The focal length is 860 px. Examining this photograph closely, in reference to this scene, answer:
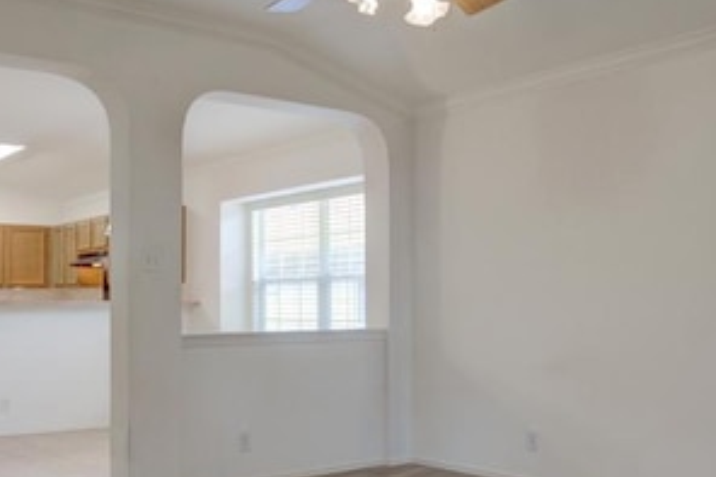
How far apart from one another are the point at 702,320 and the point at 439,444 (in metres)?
1.81

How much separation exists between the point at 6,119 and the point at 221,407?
3355 millimetres

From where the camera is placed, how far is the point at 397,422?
18.6 feet

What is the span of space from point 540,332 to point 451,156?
126 centimetres

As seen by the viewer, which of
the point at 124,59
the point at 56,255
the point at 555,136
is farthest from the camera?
the point at 56,255

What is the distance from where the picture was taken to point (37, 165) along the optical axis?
852cm

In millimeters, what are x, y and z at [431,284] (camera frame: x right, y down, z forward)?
(455, 308, 5706)

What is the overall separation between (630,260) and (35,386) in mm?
4715

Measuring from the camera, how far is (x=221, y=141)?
7538 mm

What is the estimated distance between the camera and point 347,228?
7553mm

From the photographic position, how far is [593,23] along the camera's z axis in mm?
4613

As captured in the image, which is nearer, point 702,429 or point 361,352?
point 702,429

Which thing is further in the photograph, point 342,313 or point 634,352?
point 342,313

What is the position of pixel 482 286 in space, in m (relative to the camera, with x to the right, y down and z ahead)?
(0.74, 0.31, 5.45)

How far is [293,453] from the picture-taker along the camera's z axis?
509 cm

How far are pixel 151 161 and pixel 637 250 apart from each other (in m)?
2.58

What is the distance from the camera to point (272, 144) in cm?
767

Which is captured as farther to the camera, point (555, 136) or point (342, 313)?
point (342, 313)

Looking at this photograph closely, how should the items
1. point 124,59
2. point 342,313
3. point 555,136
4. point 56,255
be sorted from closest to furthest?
1. point 124,59
2. point 555,136
3. point 342,313
4. point 56,255

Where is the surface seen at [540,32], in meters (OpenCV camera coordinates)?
(0.91, -1.04, 4.77)

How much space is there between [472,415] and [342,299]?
7.56ft

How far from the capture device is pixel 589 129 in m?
5.03

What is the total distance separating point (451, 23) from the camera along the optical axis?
15.9 feet
